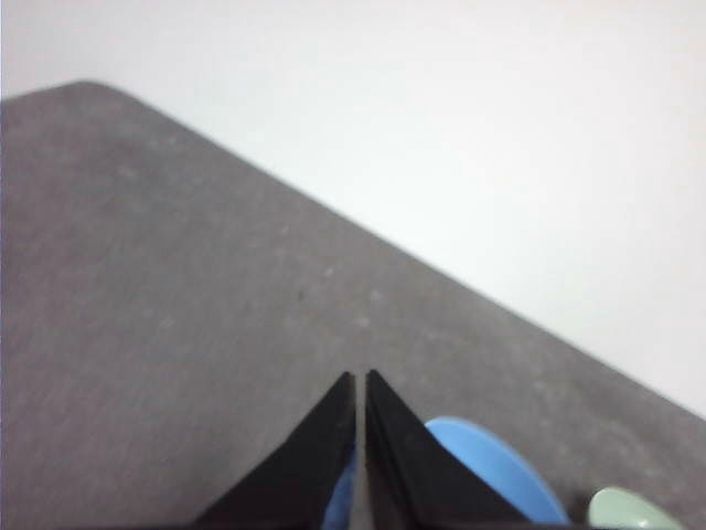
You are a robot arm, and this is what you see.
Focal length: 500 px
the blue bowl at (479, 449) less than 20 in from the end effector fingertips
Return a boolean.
True
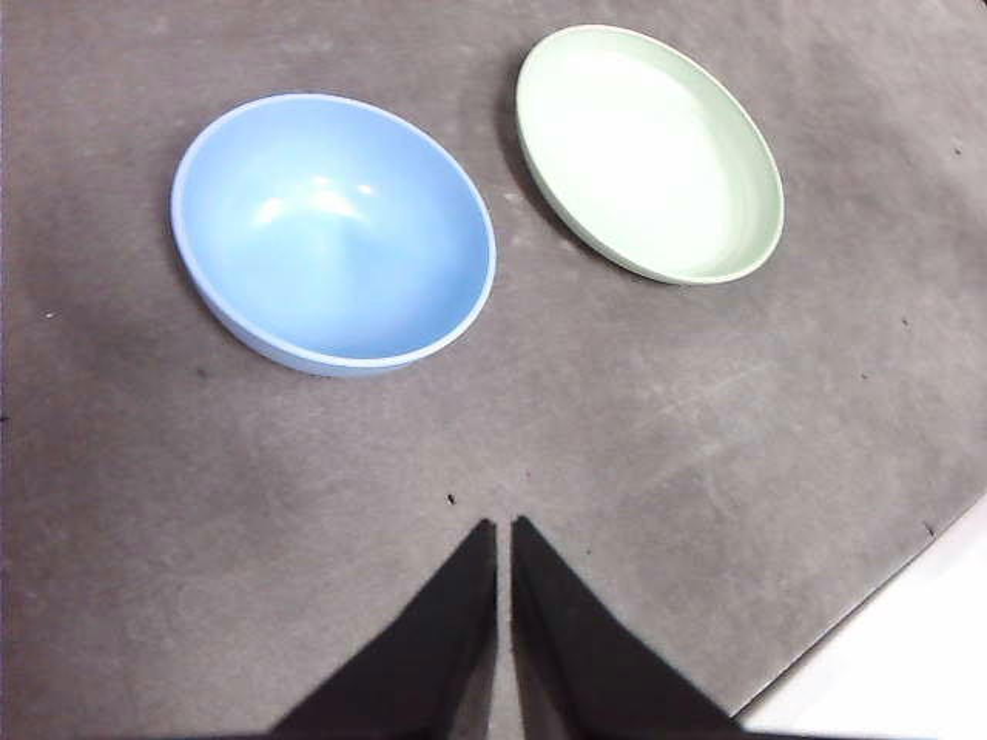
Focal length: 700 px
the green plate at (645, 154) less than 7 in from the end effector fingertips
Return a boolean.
False
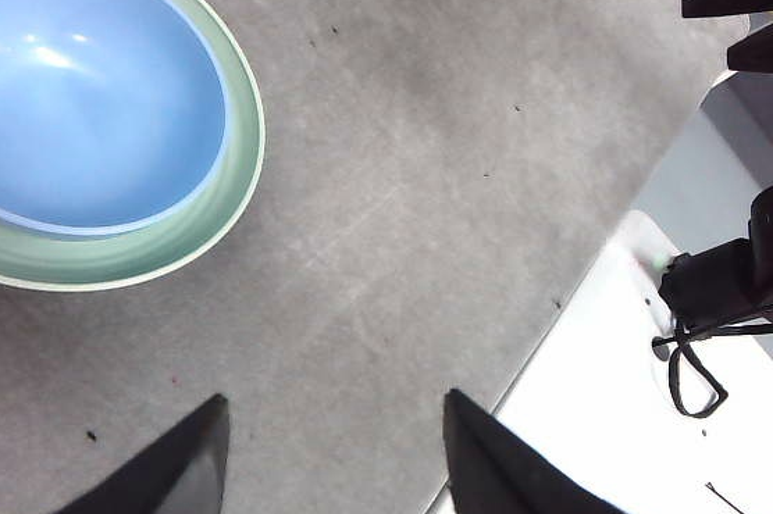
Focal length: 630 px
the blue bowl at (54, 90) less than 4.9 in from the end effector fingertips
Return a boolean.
False
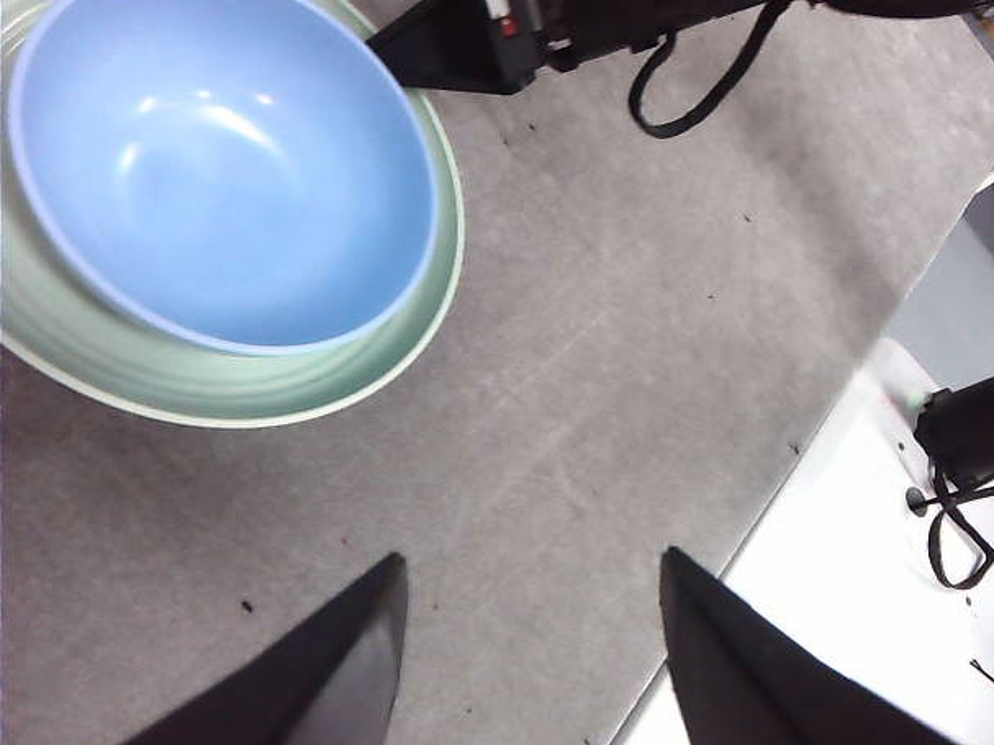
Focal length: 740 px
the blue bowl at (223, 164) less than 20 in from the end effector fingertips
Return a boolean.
True
